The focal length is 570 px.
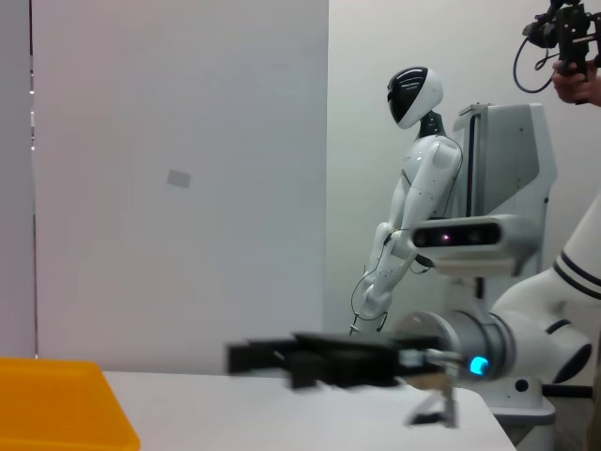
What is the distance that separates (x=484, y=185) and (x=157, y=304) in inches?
55.19

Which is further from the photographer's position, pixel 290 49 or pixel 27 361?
pixel 290 49

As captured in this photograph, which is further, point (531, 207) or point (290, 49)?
point (531, 207)

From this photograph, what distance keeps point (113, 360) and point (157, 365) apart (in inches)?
2.47

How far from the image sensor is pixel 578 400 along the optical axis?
2.835 meters

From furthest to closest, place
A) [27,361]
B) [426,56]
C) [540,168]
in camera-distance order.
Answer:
[426,56]
[540,168]
[27,361]

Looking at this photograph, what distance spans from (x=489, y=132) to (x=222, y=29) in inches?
53.29

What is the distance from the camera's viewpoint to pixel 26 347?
79.4 cm

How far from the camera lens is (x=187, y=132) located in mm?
768

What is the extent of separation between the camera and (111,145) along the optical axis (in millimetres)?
777

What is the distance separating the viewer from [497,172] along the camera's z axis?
1.898 meters

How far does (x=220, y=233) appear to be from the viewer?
2.550 ft

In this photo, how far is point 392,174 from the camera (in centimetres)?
255.2

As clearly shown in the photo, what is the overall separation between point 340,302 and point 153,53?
6.548 feet

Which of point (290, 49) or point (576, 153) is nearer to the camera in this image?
point (290, 49)

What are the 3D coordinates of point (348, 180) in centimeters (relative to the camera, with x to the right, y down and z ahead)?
(24.5, -21.4, 257.1)

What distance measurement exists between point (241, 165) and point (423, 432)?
398 millimetres

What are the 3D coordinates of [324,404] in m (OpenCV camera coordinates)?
(0.035, 0.203, 0.663)

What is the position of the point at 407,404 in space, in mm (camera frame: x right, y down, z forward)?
(131, 205, 669)

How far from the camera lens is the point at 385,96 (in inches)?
99.58

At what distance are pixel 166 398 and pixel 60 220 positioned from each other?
295 mm

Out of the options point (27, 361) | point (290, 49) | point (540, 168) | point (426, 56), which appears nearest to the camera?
point (27, 361)

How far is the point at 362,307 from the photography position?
189.8 centimetres
